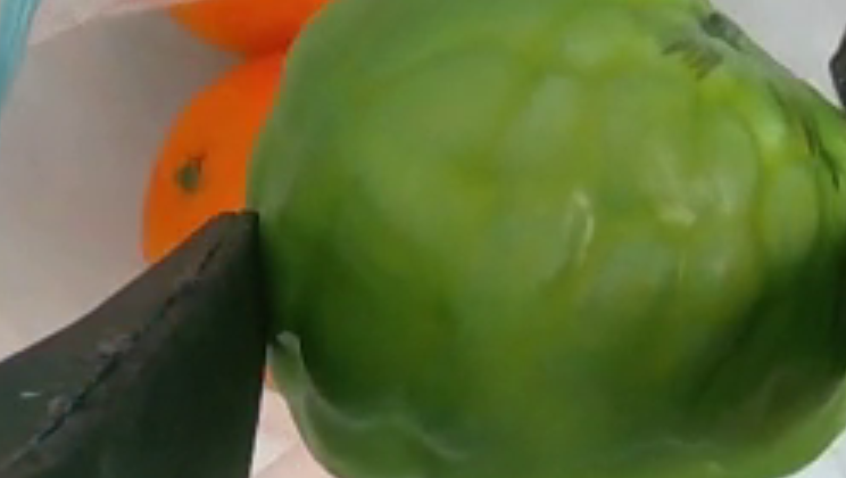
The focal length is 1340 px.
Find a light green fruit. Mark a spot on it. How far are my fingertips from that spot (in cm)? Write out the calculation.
Where the fingertips would meet: pixel (559, 229), depth ≈ 14.9 cm
Light green fruit: pixel (564, 227), depth ≈ 12.3 cm
Ahead = object depth - fingertip depth = 12.3 - 14.9 = -2.6 cm
Right of the fingertips ≈ 0.1 cm
Down from the fingertips ≈ -0.3 cm
Distance = √(ahead² + right² + down²) = √((-2.6)² + 0.1² + (-0.3)²) = 2.6 cm
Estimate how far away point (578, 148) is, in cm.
12.4
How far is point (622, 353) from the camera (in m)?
0.125
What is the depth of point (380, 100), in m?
0.129
